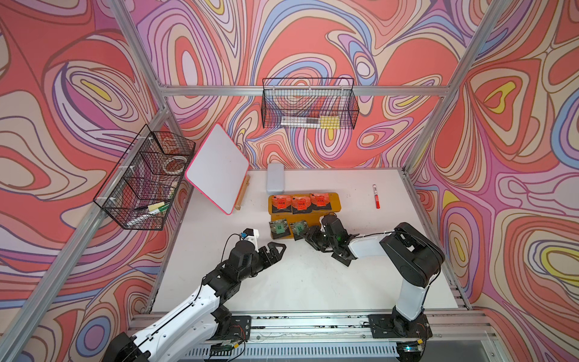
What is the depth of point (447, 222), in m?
0.949
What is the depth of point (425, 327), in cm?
74.5
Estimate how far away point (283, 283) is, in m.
0.849
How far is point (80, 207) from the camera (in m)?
0.586
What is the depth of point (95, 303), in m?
0.624
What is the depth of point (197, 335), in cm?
57.1
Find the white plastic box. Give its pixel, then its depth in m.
(276, 171), 1.193 m
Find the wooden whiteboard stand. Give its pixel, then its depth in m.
(243, 194), 1.054 m
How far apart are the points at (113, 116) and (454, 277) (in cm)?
137.7
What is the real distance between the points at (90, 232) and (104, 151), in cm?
24.2
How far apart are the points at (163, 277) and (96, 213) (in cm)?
38.9
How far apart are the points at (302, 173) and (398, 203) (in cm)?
50.9
